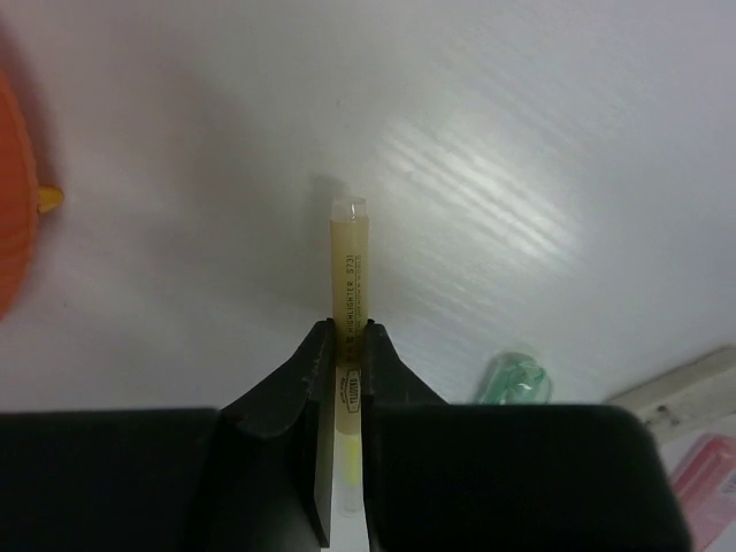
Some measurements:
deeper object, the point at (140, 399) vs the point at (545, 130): The point at (140, 399)
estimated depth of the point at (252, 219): 145 millimetres
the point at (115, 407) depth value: 165 millimetres
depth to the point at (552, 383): 170 millimetres
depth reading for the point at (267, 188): 142 millimetres
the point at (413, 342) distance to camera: 162 millimetres
